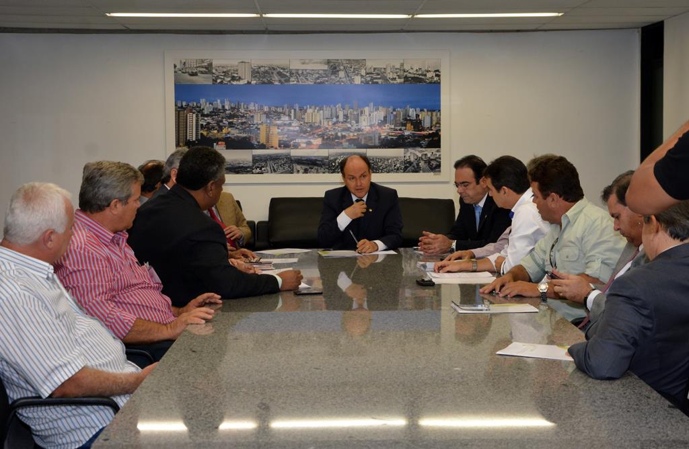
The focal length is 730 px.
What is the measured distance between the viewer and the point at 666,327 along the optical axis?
2012 mm

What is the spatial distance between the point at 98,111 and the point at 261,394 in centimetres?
651

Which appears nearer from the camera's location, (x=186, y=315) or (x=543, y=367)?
(x=543, y=367)

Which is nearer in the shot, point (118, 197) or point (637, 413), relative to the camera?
point (637, 413)

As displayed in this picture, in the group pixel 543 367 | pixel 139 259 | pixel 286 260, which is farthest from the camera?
pixel 286 260

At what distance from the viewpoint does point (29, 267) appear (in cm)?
228

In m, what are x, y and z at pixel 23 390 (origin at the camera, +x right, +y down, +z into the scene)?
(-0.98, 0.51, 2.23)

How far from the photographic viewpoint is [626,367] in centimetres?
189

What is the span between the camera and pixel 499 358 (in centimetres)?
212

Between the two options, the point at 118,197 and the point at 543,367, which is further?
the point at 118,197

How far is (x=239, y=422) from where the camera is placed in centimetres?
163

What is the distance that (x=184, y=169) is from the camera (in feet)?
11.3

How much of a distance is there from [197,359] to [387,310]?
35.4 inches

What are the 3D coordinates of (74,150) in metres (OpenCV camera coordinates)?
(-2.83, -0.77, 7.68)

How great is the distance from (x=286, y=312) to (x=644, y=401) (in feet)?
4.67

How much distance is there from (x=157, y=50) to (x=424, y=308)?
570cm

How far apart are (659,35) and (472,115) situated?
2.06 meters

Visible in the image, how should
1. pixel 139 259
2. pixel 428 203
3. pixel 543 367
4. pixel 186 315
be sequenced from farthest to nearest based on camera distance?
1. pixel 428 203
2. pixel 139 259
3. pixel 186 315
4. pixel 543 367

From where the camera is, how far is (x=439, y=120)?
7777 mm

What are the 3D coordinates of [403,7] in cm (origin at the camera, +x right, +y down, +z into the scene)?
(52, -191, 644)

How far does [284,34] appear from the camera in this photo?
7.66 meters

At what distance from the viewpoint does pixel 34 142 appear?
25.1ft

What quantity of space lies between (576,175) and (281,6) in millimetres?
3551
